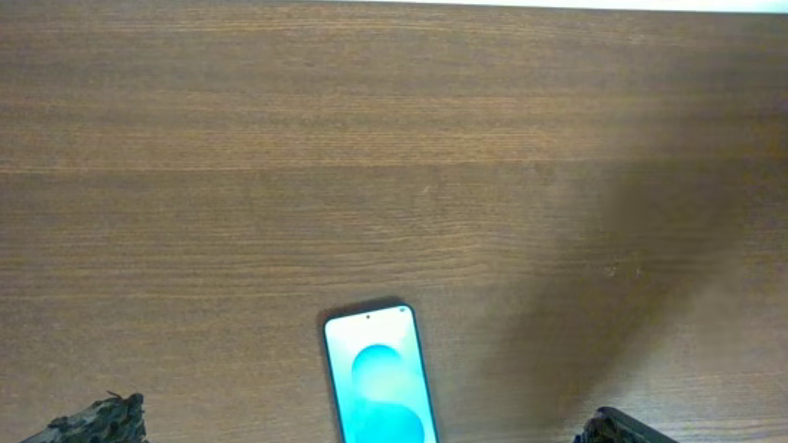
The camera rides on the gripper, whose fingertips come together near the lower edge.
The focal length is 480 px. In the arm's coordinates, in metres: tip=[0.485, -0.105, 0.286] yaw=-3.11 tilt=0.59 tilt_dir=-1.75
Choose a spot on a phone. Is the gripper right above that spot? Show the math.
Phone: pixel (371, 335)
Spot straight below the gripper: (317, 343)
Offset right in the picture ≈ 0.042 m
Offset up in the picture ≈ 0.007 m
Picture right, in the arm's axes = (cos(yaw), sin(yaw)) = (cos(-3.11), sin(-3.11)) = (-1.000, -0.032)
Picture up, in the arm's axes = (-sin(yaw), cos(yaw)) = (0.032, -1.000)
Move = offset right × picture right + offset up × picture up = 0.042 × (-1.000, -0.032) + 0.007 × (0.032, -1.000) = (-0.042, -0.008) m
New position = tip + move = (0.485, -0.105) + (-0.042, -0.008) = (0.443, -0.113) m
Distance to move = √((-0.042)² + (-0.008)²) = 0.043 m
Lined up (within 0.02 m)? 0.043 ≥ 0.02, so no
